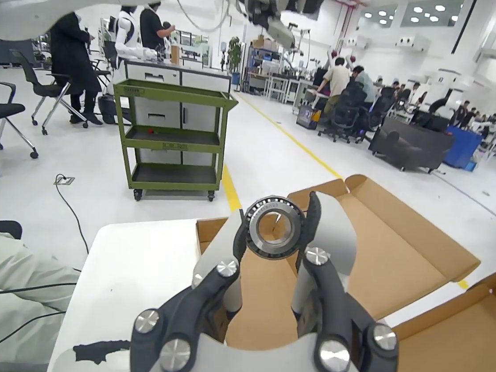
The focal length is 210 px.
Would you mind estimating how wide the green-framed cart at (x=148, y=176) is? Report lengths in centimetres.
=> Something like 62.2 cm.
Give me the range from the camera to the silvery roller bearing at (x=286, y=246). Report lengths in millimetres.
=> I'd say 124 mm.
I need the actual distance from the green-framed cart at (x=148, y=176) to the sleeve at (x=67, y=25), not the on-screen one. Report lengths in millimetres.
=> That's roughly 1839 mm.
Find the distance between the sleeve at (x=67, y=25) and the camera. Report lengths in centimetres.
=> Roughly 177.5 cm from the viewpoint.
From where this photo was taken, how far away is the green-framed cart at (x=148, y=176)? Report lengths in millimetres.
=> 1536 mm, roughly.
